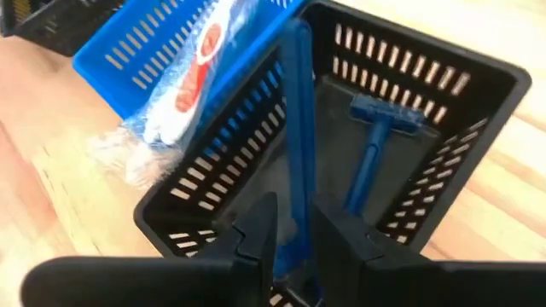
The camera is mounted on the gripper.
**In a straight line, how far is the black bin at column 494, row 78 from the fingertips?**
10.1 centimetres

